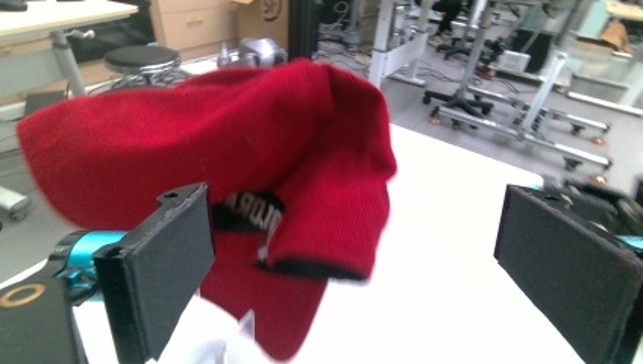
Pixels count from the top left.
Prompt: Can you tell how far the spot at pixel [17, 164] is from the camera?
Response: Approximately 1.486 metres.

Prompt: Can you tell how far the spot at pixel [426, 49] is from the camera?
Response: Approximately 3.571 metres.

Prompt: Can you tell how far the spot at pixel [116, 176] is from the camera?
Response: Approximately 0.169 metres.

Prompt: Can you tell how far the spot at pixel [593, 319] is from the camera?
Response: Approximately 0.064 metres.

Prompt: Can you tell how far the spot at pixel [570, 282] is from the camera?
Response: Approximately 0.070 metres.

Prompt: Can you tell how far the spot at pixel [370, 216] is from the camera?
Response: Approximately 0.167 metres.

